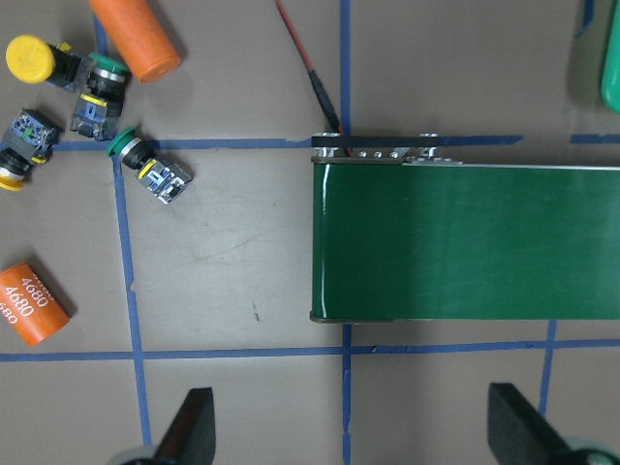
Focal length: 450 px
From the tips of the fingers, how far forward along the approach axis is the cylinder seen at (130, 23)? 0.268 metres from the fingertips.
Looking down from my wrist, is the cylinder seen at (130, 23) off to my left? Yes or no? yes
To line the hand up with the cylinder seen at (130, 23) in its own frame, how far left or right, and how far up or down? It's 0.178 metres left and 0.218 metres up.
